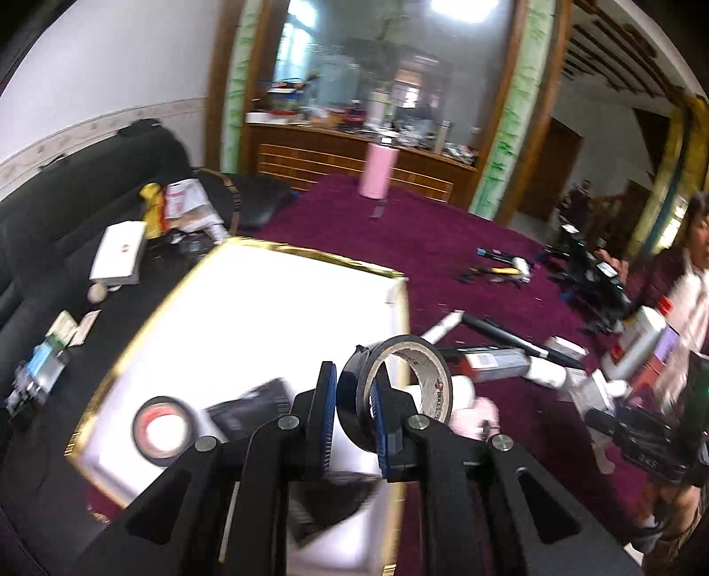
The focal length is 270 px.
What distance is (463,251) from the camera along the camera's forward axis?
0.547 metres

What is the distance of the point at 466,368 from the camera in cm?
27.5

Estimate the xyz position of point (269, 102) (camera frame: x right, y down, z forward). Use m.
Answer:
(-0.412, -0.956, 1.031)

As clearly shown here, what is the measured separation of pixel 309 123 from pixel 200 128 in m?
0.772

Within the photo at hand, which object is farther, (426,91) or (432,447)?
(426,91)

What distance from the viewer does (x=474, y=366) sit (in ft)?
0.874

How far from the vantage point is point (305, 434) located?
0.076 meters

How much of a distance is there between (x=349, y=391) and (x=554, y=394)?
346 millimetres

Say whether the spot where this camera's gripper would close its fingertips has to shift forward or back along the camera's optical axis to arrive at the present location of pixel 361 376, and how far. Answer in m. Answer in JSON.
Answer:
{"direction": "back", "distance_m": 0.023}

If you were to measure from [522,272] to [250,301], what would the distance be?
0.533 meters

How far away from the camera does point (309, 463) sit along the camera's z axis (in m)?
0.065

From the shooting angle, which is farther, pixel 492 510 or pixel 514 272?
pixel 514 272

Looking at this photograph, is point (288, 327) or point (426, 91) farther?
point (426, 91)

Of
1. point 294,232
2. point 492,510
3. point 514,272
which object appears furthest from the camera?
point 514,272

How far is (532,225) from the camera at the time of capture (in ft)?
11.990

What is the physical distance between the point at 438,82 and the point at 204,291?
147.7 centimetres

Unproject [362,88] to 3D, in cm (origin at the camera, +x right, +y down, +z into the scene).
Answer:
(4.7, -109.9, 111.9)

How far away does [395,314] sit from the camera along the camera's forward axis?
0.954 ft

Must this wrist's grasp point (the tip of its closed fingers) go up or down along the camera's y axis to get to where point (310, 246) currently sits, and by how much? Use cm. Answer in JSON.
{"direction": "up", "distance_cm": 11.7}

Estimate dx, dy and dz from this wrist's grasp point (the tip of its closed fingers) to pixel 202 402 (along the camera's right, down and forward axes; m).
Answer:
(-0.123, 0.051, 0.056)

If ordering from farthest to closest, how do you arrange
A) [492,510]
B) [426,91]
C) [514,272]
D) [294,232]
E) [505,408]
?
[426,91] > [514,272] > [294,232] > [505,408] > [492,510]

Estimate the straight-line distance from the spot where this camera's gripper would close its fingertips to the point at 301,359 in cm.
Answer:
12.1

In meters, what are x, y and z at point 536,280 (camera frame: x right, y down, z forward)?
(0.432, -0.043, 0.537)

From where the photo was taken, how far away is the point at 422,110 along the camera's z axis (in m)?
1.151

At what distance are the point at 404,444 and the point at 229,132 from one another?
5.801ft

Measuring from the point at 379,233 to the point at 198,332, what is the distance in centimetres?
37.8

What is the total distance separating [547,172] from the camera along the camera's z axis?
3507 mm
